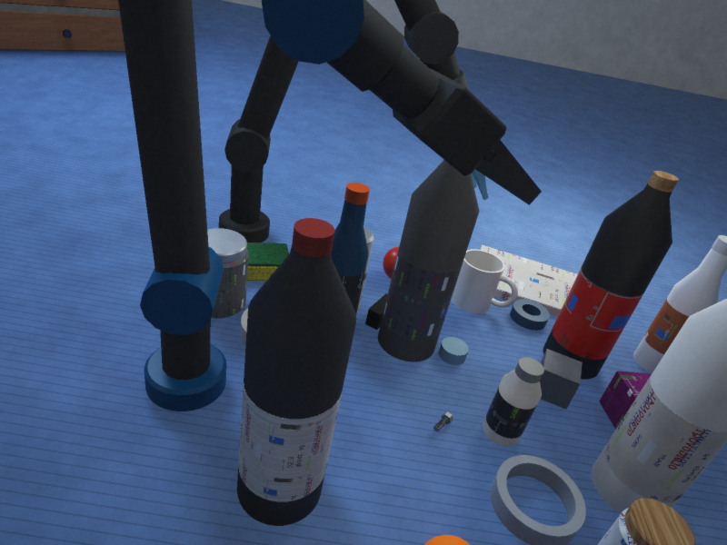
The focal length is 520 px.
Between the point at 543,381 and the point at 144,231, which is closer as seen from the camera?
the point at 543,381

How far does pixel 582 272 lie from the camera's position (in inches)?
28.73

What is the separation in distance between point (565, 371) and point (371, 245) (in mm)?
321

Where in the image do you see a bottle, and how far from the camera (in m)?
(614, 276), 0.684 m

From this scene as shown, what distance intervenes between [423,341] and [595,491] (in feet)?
0.899

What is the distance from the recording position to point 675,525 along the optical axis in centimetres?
46.1

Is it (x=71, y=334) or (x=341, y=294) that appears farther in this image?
(x=71, y=334)

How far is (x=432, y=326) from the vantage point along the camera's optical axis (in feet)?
2.339

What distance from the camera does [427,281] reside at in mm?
667

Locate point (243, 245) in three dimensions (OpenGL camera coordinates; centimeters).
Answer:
(-16.6, 3.7, -71.8)

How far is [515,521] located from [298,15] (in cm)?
51.3

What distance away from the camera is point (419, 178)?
1.348 meters

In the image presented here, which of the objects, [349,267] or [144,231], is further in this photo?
[144,231]

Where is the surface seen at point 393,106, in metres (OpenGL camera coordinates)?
(0.025, 0.141, -0.439)

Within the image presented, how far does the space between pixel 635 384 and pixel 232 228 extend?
67.2cm

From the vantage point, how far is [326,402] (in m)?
0.431

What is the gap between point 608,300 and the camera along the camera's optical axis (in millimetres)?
701

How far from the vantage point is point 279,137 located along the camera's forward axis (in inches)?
56.16
